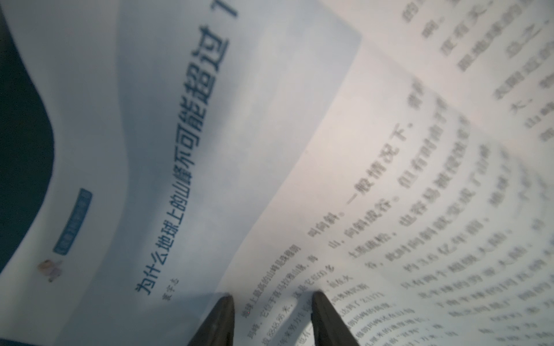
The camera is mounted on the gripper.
end effector lateral offset to the book	Right: 6 millimeters
wrist cam up-down from the gripper's centerline to the book	Up: 66 millimeters
